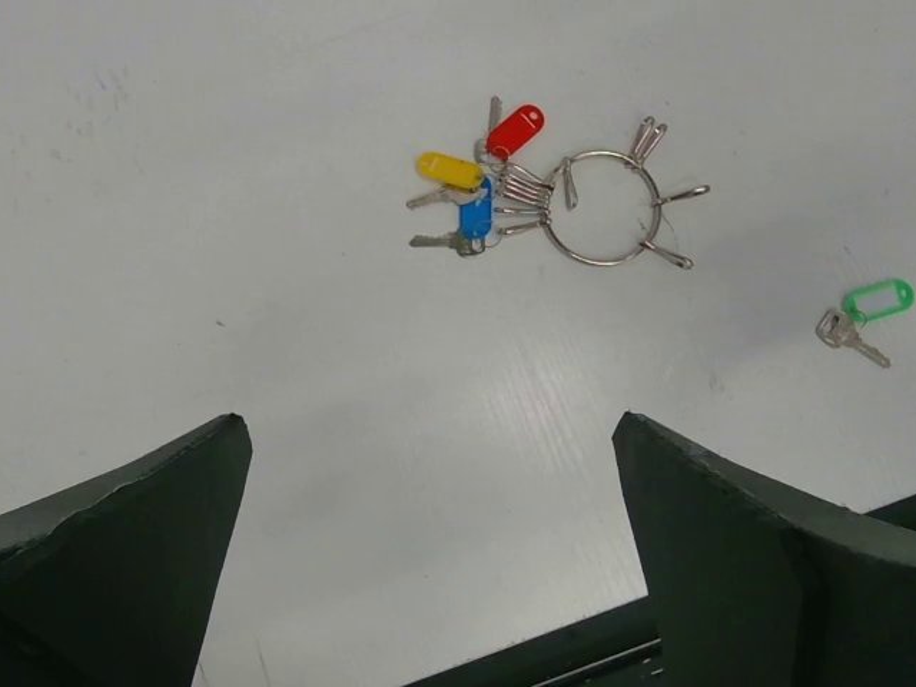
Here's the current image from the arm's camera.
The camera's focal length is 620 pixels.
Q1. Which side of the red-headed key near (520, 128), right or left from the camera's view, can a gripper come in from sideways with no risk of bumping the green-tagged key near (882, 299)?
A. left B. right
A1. A

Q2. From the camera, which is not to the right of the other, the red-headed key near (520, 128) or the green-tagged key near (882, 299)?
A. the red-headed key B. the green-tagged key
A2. A

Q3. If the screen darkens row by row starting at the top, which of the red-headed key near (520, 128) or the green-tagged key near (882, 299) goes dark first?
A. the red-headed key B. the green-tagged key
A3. A

